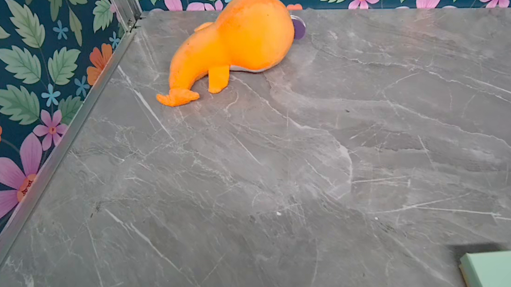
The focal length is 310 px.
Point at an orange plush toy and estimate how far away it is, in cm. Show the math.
Location: (245, 42)
Endpoints: (162, 103), (286, 7)
Span in pixels = √((286 - 162)² + (103 - 7)²) = 157 px
True span ≈ 22.0 cm
Distance from the camera = focal length · true span / span in pixels = 310 · 22.0 / 157 = 43.4 cm
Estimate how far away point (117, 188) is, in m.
0.39
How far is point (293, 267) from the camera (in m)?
0.32
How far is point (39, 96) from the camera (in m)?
0.47
